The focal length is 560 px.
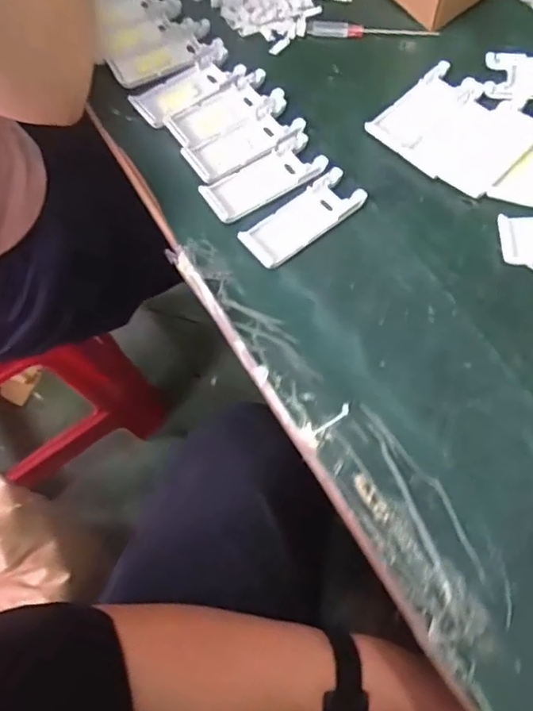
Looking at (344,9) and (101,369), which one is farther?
(101,369)

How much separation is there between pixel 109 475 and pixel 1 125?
0.65m

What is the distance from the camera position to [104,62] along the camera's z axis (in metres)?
0.51

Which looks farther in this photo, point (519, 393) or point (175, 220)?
point (175, 220)

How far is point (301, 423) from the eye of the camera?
0.40 meters

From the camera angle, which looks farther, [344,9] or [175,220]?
[344,9]

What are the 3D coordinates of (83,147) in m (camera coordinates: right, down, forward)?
(-0.199, -0.226, 0.612)

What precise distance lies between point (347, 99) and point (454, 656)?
448mm

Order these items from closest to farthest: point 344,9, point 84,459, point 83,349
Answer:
point 344,9 < point 83,349 < point 84,459

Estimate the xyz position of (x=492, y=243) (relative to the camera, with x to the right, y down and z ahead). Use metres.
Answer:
(0.179, -0.089, 0.446)

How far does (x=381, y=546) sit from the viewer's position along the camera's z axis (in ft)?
1.21

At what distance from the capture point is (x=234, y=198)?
0.47m

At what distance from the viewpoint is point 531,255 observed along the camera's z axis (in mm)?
441

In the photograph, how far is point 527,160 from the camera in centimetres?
47.0

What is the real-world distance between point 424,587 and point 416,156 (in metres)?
0.34

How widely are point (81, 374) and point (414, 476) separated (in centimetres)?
61.5

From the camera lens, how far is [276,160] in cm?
48.3

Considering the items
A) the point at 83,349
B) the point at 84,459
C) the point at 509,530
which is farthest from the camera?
the point at 84,459

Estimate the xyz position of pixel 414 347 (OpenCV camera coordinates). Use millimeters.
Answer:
(111, -6, 423)

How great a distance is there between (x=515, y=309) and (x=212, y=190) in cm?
25.8

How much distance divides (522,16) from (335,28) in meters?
0.17

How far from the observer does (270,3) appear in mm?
557

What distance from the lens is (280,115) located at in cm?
50.1
